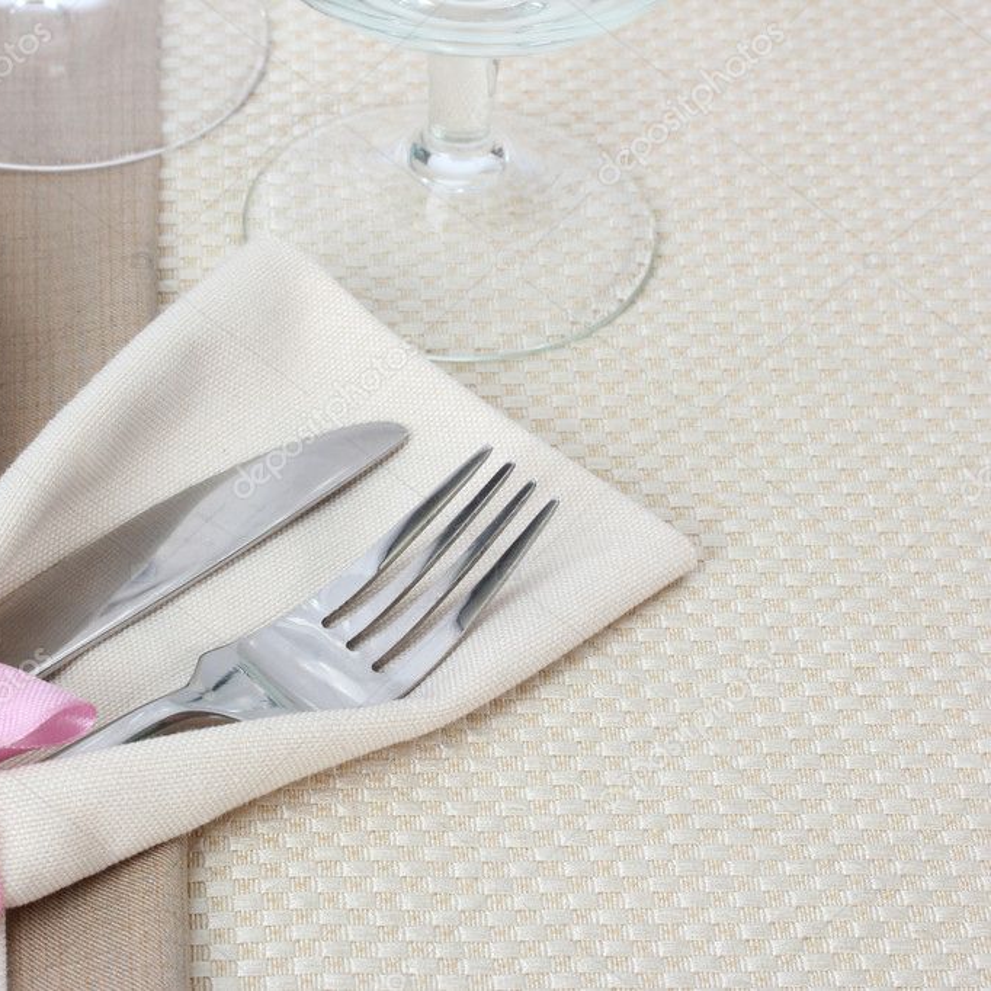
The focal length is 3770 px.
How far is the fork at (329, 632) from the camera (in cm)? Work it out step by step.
Edges: (64, 754), (490, 450)
True size ~ 9.4 cm
Apparent size = sqrt((490 - 64)**2 + (754 - 450)**2) = 523 px
Depth = focal length * true size / apparent size = 3770 * 9.4 / 523 = 67.8 cm
